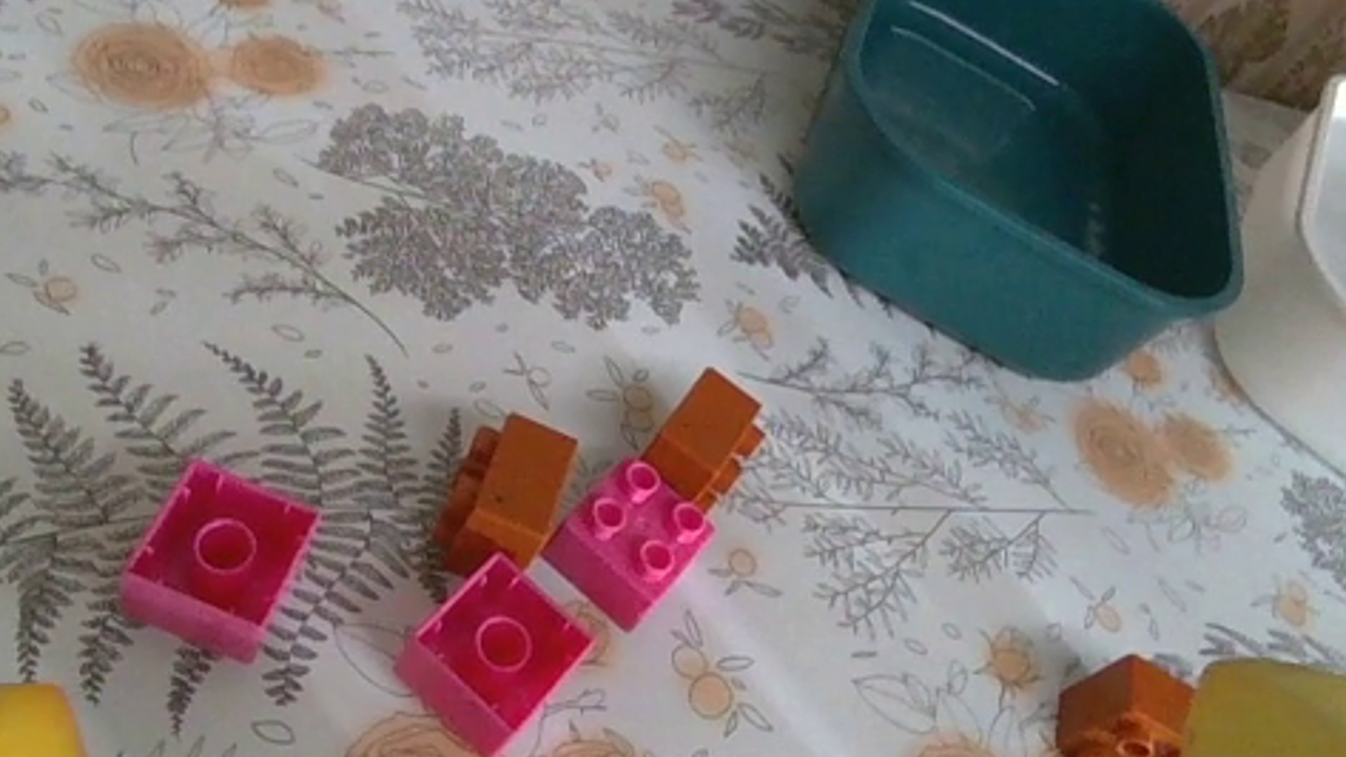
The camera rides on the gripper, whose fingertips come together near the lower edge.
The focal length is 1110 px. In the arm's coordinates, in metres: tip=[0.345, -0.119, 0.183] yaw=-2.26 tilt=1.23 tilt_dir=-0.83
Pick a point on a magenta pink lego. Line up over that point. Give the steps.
Magenta pink lego: at (212, 570)
Going straight down, the gripper lands: below the image
Offset right in the image ≈ -0.038 m
Offset up in the image ≈ 0.084 m
Image right, in the arm's axes = (cos(yaw), sin(yaw)) = (cos(-2.26), sin(-2.26)) = (-0.636, -0.772)
Image up, in the arm's axes = (-sin(yaw), cos(yaw)) = (0.772, -0.636)
Move = offset right × image right + offset up × image up = -0.038 × (-0.636, -0.772) + 0.084 × (0.772, -0.636) = (0.089, -0.024) m
Target = tip + move = (0.345, -0.119) + (0.089, -0.024) = (0.434, -0.143) m
Length of the move = √(0.089² + (-0.024)²) = 0.092 m
Already lined up (within 0.02 m)? 0.092 ≥ 0.02, so no
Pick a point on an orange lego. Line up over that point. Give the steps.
Orange lego: at (709, 433)
Going straight down, the gripper lands: below the image
Offset right in the image ≈ 0.077 m
Offset up in the image ≈ 0.144 m
Image right, in the arm's axes = (cos(yaw), sin(yaw)) = (cos(-2.26), sin(-2.26)) = (-0.636, -0.772)
Image up, in the arm's axes = (-sin(yaw), cos(yaw)) = (0.772, -0.636)
Move = offset right × image right + offset up × image up = 0.077 × (-0.636, -0.772) + 0.144 × (0.772, -0.636) = (0.062, -0.151) m
Target = tip + move = (0.345, -0.119) + (0.062, -0.151) = (0.407, -0.270) m
Length of the move = √(0.062² + (-0.151)²) = 0.163 m
Already lined up (within 0.02 m)? 0.163 ≥ 0.02, so no
